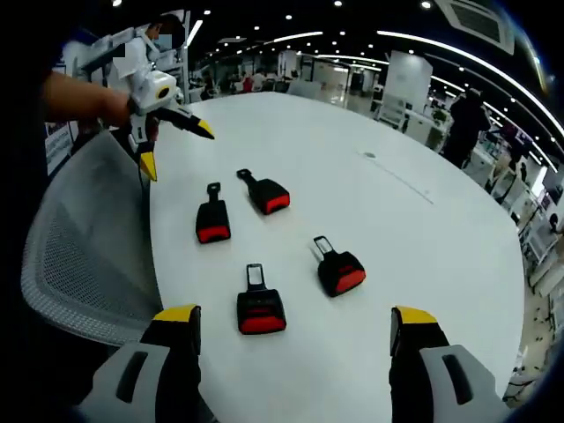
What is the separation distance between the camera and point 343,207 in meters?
0.342

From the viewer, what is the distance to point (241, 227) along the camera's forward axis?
0.960 ft

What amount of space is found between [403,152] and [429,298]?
0.620m

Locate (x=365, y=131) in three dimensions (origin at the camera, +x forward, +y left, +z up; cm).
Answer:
(73.5, -35.2, 39.6)

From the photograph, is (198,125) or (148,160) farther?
(198,125)

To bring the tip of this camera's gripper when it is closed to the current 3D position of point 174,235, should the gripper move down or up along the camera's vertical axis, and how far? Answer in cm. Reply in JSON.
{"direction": "up", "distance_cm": 3.4}

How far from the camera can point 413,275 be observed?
0.241 metres

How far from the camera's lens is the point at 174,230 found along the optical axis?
279 millimetres

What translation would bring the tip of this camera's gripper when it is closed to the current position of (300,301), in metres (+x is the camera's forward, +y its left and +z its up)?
(0.088, -0.012, -0.040)

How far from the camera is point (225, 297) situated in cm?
21.0

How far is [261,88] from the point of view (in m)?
4.020

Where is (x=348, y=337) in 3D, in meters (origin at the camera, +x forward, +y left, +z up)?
(0.180, -0.071, -0.140)

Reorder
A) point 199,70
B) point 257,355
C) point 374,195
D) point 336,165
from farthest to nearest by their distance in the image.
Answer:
point 199,70
point 336,165
point 374,195
point 257,355

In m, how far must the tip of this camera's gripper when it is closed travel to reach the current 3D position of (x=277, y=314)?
0.065

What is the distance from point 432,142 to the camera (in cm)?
214.9

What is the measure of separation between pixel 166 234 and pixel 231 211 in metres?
0.125

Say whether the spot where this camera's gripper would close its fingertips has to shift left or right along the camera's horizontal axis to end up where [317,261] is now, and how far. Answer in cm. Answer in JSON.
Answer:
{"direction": "right", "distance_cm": 3.8}

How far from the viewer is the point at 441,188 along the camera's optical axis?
1.494ft

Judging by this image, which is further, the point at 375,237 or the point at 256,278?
the point at 375,237

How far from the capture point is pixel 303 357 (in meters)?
0.164

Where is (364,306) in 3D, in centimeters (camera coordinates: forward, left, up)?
(20.9, -9.9, -11.3)

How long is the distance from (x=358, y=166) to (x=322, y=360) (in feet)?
1.492

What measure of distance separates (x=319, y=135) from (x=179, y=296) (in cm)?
64.2

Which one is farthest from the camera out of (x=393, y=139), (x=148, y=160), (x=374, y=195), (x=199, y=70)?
(x=199, y=70)

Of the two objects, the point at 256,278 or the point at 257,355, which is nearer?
the point at 257,355

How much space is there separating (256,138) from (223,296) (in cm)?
50.9

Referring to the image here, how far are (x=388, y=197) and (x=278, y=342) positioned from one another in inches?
14.30
